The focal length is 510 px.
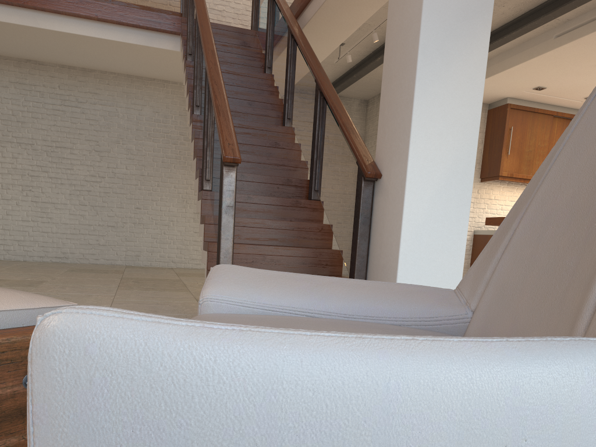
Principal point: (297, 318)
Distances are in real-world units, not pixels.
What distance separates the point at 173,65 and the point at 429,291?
7071 mm

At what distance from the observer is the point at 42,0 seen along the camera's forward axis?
5.87m

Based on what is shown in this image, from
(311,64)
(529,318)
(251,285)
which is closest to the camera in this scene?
(529,318)

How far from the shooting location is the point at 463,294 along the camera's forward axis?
3.88 ft

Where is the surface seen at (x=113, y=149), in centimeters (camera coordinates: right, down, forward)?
(-281, -257, 773)

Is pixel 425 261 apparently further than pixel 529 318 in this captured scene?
Yes

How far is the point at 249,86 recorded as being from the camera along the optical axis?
5.53 metres

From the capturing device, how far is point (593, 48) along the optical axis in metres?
5.41

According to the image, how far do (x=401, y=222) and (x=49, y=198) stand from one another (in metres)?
6.46

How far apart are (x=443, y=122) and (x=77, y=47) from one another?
18.8 ft

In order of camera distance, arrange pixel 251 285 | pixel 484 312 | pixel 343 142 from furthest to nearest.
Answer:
pixel 343 142 → pixel 251 285 → pixel 484 312

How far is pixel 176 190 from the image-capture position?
8093mm

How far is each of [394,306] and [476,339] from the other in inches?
27.8

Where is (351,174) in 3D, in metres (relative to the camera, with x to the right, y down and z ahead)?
(0.37, -0.99, 3.50)

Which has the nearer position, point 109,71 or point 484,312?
point 484,312

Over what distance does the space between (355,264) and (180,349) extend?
2965 mm

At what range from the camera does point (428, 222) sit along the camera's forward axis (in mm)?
2982

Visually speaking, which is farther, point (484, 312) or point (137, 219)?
point (137, 219)

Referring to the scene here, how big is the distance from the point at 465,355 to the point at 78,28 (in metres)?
7.22

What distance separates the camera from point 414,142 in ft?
9.43

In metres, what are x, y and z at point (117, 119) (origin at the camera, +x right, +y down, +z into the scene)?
(-2.73, -3.00, 7.67)

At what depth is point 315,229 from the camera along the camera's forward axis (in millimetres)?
3930

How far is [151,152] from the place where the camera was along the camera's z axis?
7889mm
